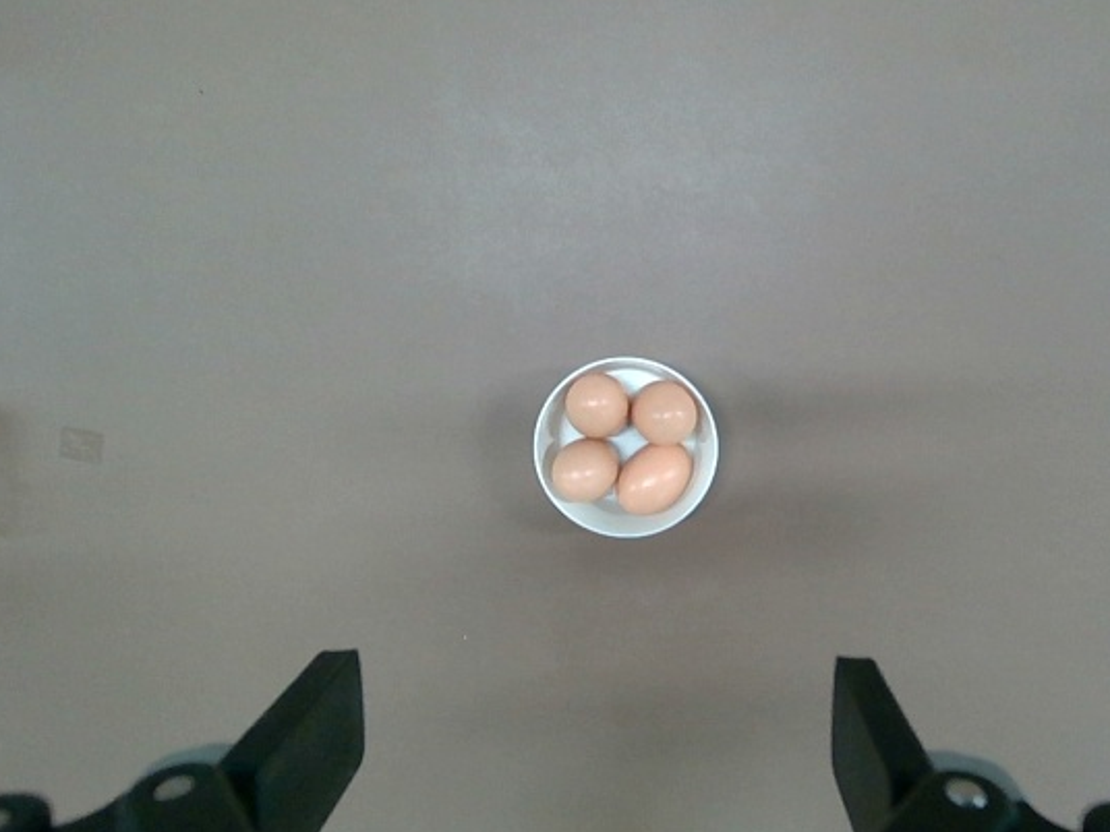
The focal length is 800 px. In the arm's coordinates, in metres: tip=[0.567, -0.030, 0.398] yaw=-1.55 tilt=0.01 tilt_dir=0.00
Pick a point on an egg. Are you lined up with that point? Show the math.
Egg: at (655, 477)
Spot straight below the gripper: (635, 415)
Error right in the image ≈ 0.012 m
Error up in the image ≈ -0.039 m
Image right, in the arm's axes = (cos(yaw), sin(yaw)) = (cos(-1.55), sin(-1.55)) = (0.021, -1.000)
Image up, in the arm's axes = (-sin(yaw), cos(yaw)) = (1.000, 0.021)
Move = error right × image right + error up × image up = 0.012 × (0.021, -1.000) + (-0.039) × (1.000, 0.021) = (-0.039, -0.013) m
Goal = tip + move = (0.567, -0.030) + (-0.039, -0.013) = (0.528, -0.043) m
Length of the move = √((-0.039)² + (-0.013)²) = 0.041 m
Lined up (within 0.02 m)? 0.041 ≥ 0.02, so no
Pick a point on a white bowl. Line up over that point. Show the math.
White bowl: at (603, 518)
Spot straight below the gripper: (635, 415)
Error right in the image ≈ -0.022 m
Error up in the image ≈ -0.071 m
Image right, in the arm's axes = (cos(yaw), sin(yaw)) = (cos(-1.55), sin(-1.55)) = (0.021, -1.000)
Image up, in the arm's axes = (-sin(yaw), cos(yaw)) = (1.000, 0.021)
Move = error right × image right + error up × image up = -0.022 × (0.021, -1.000) + (-0.071) × (1.000, 0.021) = (-0.071, 0.021) m
Goal = tip + move = (0.567, -0.030) + (-0.071, 0.021) = (0.496, -0.009) m
Length of the move = √((-0.071)² + 0.021²) = 0.074 m
Lined up before moving (within 0.02 m)? 0.074 ≥ 0.02, so no
